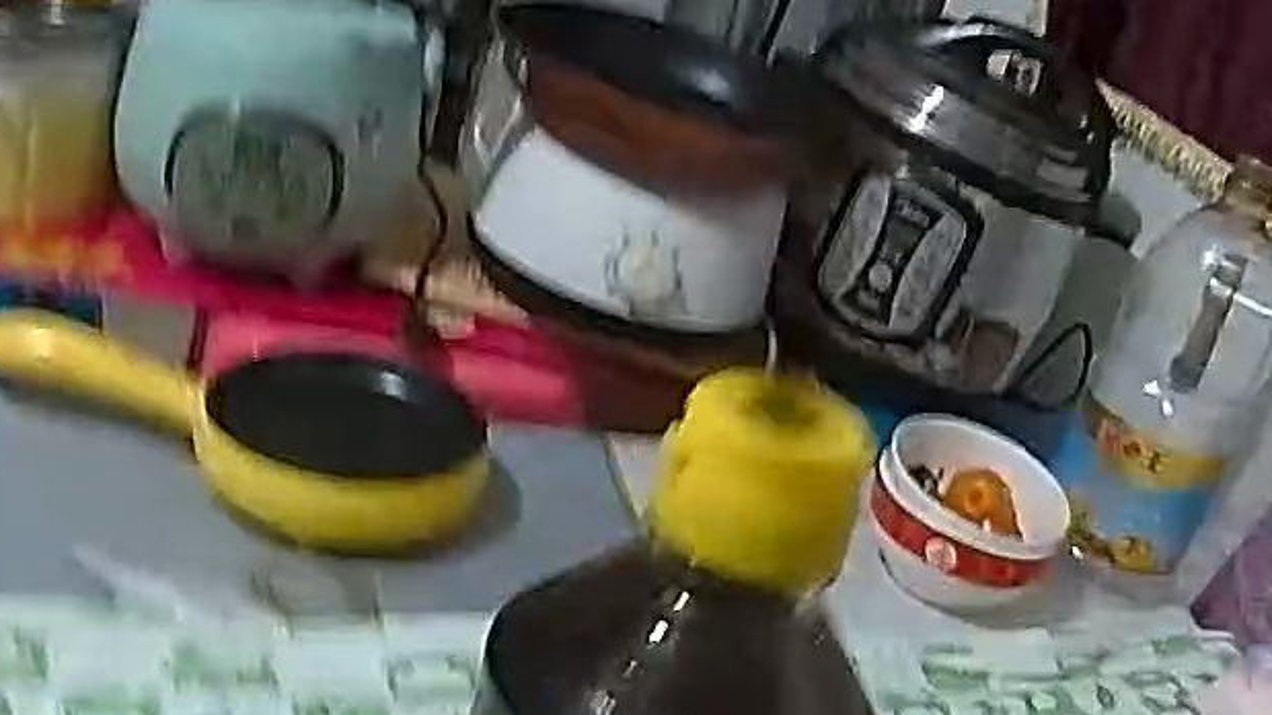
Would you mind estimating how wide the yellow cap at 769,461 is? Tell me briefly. Best guess: 32mm.
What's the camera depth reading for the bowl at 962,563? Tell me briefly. Around 662mm.
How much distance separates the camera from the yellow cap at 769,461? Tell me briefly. 192mm.
